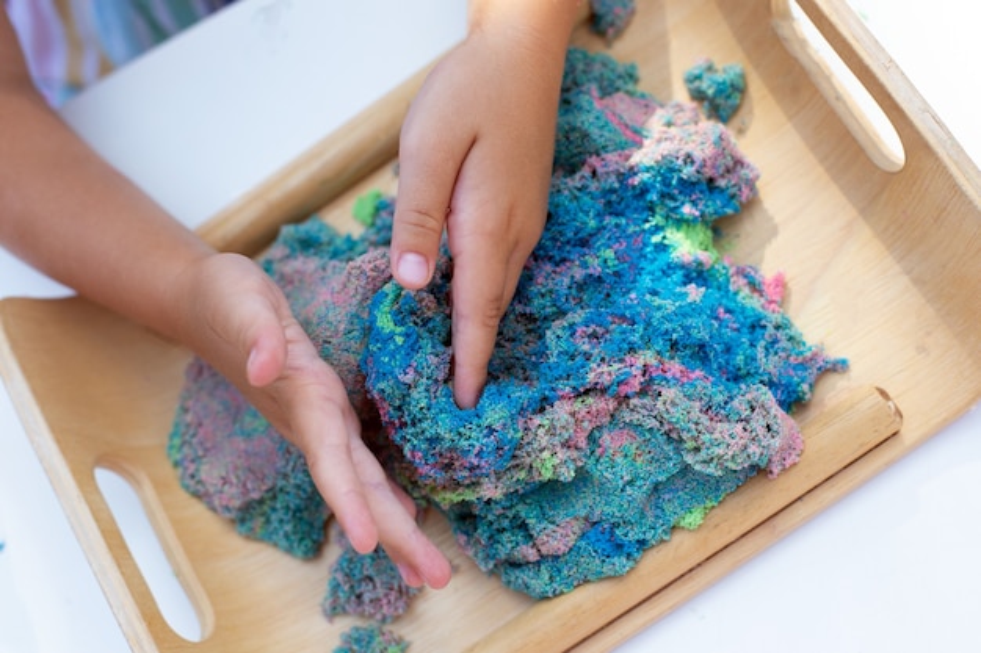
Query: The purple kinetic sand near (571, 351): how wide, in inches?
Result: Roughly 9 in.
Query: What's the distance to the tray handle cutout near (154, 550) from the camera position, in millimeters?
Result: Roughly 612 mm.
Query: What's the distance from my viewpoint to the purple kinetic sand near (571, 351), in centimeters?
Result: Roughly 53 cm.
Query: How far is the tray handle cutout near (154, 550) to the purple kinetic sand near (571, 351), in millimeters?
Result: Roughly 200 mm.
